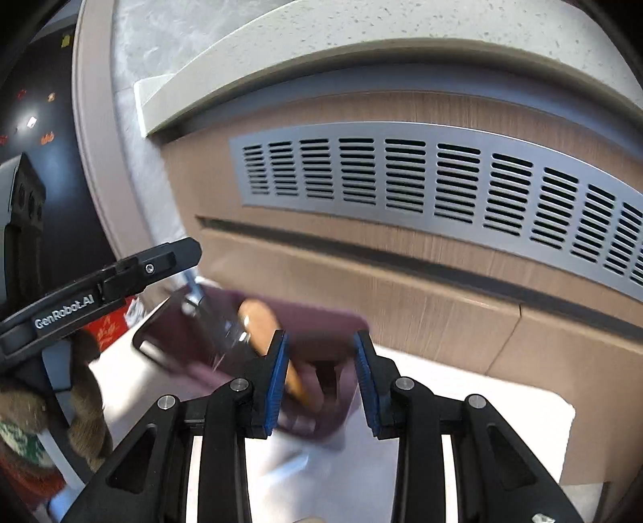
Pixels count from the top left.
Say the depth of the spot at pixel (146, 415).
5.4 cm

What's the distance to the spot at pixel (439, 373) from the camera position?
22.7 cm

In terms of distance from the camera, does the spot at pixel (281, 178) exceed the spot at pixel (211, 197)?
no

